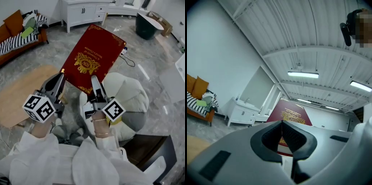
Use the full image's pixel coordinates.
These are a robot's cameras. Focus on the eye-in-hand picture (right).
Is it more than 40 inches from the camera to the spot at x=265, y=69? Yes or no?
yes
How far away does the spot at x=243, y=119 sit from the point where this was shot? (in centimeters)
around 152.5 centimeters
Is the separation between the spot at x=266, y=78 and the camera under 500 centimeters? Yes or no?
yes
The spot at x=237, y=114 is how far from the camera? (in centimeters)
around 133.1 centimeters
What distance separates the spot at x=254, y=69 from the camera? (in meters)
around 2.067 meters
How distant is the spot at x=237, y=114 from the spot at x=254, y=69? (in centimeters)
around 175.2 centimeters
